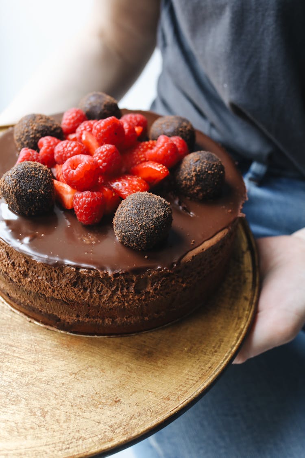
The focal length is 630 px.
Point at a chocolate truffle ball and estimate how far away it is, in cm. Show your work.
Pixel: (142, 220)
Endpoints: (118, 238), (168, 202)
Apparent span = √((168 - 118)² + (238 - 202)²) = 62 px
True span ≈ 3.7 cm
Depth = focal length × true span / apparent span = 630 × 3.7 / 62 = 37.6 cm
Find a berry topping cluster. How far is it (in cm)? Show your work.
Pixel: (103, 161)
Endpoints: (18, 162), (187, 151)
Apparent span = √((187 - 18)² + (162 - 151)²) = 169 px
True span ≈ 11.2 cm
Depth = focal length × true span / apparent span = 630 × 11.2 / 169 = 41.8 cm
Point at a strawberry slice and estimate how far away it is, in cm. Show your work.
Pixel: (128, 185)
Endpoints: (109, 185), (148, 185)
Apparent span = 148 - 109 = 39 px
True span ≈ 2.6 cm
Depth = focal length × true span / apparent span = 630 × 2.6 / 39 = 42.0 cm
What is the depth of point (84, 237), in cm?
39.3
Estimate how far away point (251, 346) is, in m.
0.432
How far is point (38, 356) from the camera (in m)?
0.398
